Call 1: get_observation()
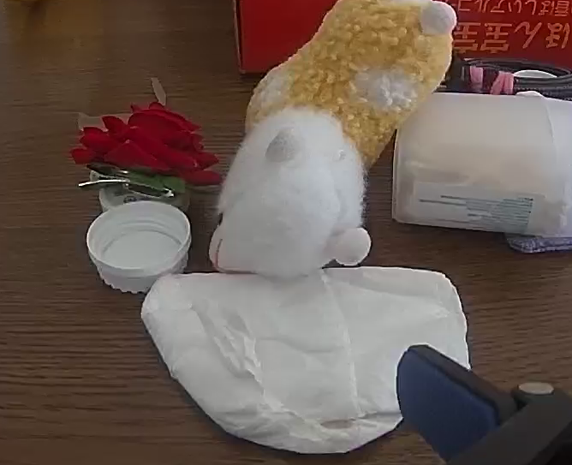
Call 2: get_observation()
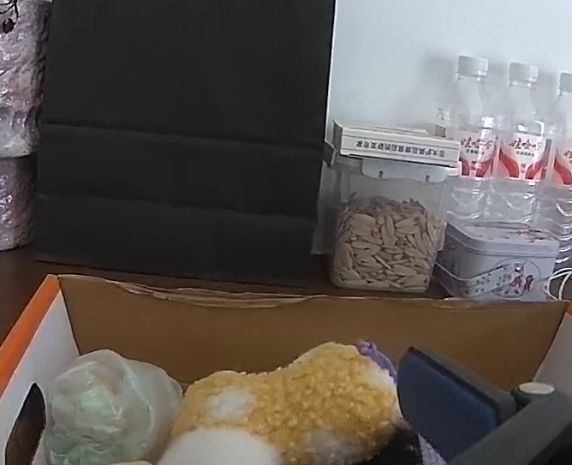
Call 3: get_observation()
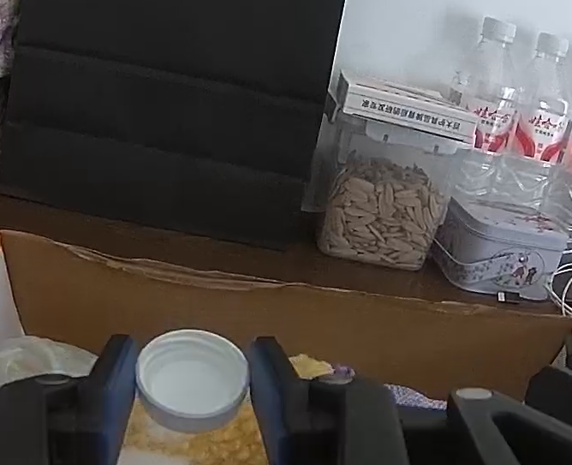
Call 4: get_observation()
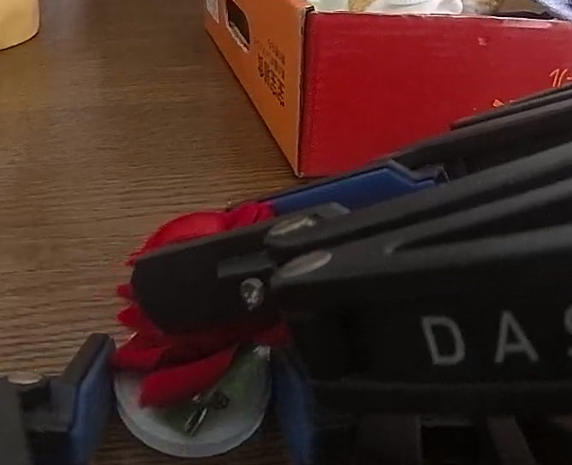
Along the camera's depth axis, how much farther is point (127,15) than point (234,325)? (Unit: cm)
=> about 33.8 cm
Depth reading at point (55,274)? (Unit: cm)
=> about 20.6 cm
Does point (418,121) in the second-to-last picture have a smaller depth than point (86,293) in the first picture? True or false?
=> false
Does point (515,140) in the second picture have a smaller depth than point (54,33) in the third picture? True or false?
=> false
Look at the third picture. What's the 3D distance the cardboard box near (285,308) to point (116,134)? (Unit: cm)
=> about 25.0 cm
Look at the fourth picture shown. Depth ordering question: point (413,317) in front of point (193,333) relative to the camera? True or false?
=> true
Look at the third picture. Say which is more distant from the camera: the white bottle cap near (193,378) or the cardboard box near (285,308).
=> the cardboard box
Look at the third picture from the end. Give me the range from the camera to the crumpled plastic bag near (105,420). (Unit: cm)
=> about 25.9 cm
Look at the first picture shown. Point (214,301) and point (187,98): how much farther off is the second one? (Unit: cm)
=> about 14.0 cm
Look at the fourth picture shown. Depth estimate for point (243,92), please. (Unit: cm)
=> about 34.2 cm
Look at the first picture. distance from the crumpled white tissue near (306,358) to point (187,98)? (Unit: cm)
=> about 20.6 cm
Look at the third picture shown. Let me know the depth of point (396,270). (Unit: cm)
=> about 54.5 cm
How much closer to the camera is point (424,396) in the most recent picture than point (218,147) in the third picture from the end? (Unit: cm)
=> 48.1 cm
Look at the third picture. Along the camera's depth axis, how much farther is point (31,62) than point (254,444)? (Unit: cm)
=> about 26.1 cm
